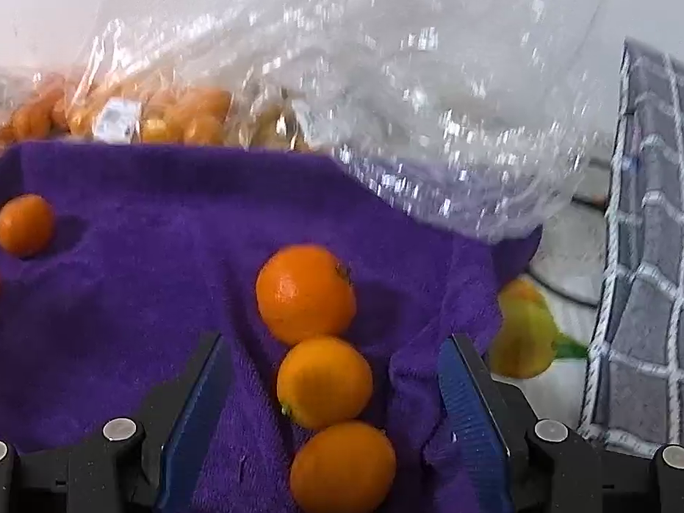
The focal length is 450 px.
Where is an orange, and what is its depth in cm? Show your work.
Pixel: (303, 284)
Edge pixels: (257, 302), (349, 283)
Size in the image = sqrt((349 - 257)^2 + (302 - 283)^2) = 94 px
Physical size ≈ 3.7 cm
Distance = focal length * physical size / size in the image = 450 * 3.7 / 94 = 17.7 cm
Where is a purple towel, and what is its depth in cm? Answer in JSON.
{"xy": [156, 254], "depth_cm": 23.7}
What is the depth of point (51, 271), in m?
0.224
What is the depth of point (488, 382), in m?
0.089
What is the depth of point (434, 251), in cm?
21.3
